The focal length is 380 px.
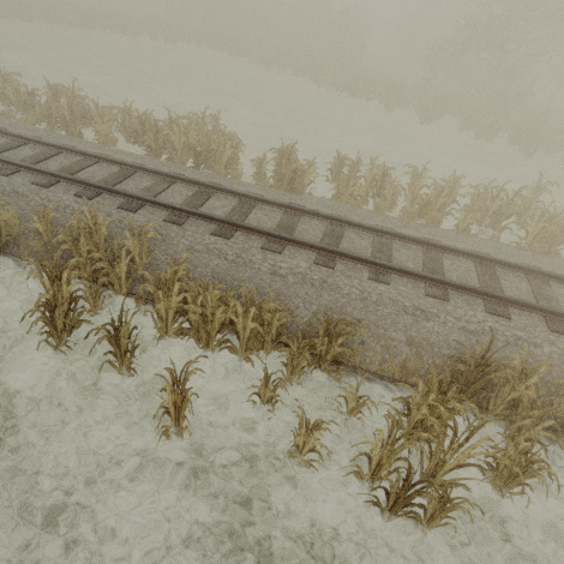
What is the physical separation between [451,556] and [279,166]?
10012mm

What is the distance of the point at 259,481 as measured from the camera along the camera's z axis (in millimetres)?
5932

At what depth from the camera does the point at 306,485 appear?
600 cm

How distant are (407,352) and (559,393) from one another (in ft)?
7.77

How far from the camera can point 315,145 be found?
18.0 m

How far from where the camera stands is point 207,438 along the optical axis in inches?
248

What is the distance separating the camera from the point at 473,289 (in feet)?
27.2

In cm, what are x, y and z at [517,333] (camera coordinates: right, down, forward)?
(463, 96, 777)

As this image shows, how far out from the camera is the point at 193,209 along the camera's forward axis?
910 centimetres

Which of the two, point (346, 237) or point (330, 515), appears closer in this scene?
point (330, 515)

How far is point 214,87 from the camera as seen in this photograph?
25.0 meters

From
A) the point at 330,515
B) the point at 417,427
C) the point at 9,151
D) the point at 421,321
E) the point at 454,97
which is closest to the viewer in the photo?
the point at 330,515

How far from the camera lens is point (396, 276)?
858 centimetres

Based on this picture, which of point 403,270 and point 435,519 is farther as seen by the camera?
point 403,270

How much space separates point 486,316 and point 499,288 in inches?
45.8

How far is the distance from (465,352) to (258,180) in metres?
7.66

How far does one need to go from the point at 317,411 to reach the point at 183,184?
7.02 metres

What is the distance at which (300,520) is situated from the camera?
5.63 meters

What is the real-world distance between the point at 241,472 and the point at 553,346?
6274 millimetres

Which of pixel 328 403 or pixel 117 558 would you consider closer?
pixel 117 558

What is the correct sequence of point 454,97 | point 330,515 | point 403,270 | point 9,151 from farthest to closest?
point 454,97 > point 9,151 > point 403,270 > point 330,515

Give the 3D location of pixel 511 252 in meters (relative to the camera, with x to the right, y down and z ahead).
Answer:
(6.24, -0.85, 10.53)
